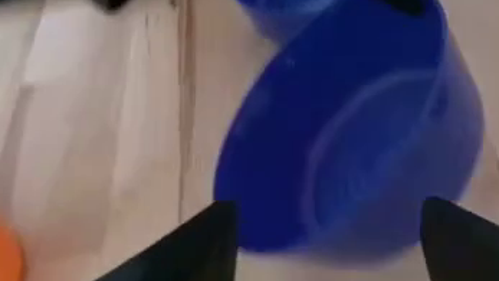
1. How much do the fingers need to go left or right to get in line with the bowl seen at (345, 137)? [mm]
About 14 millimeters to the right.
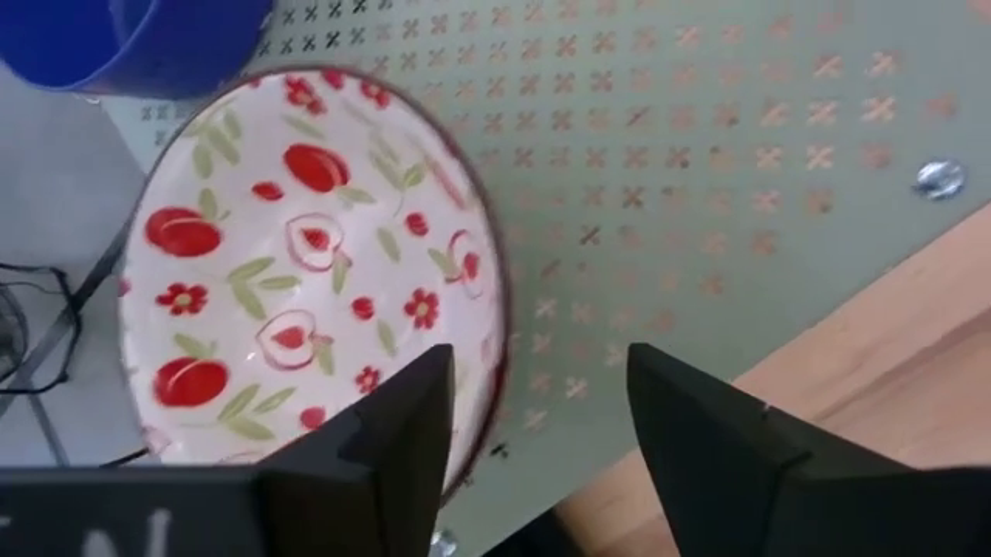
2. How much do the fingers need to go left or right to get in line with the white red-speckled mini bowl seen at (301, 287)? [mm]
About 71 millimeters to the left.
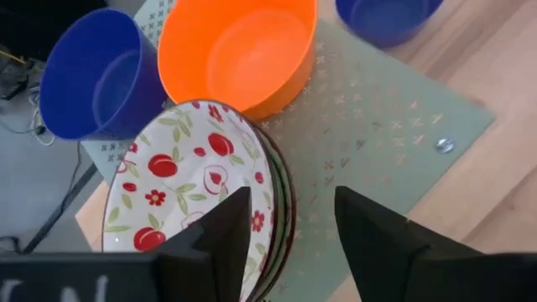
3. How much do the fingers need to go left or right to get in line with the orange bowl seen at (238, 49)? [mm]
About 38 millimeters to the left.
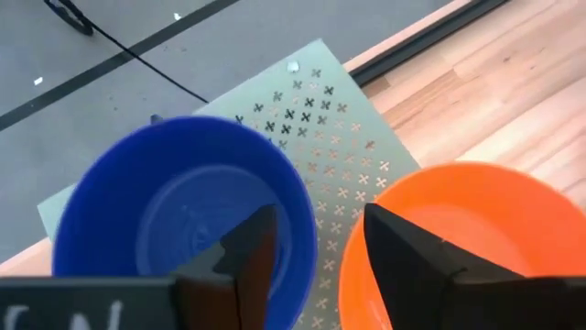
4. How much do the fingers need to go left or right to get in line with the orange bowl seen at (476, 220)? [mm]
About 94 millimeters to the right.
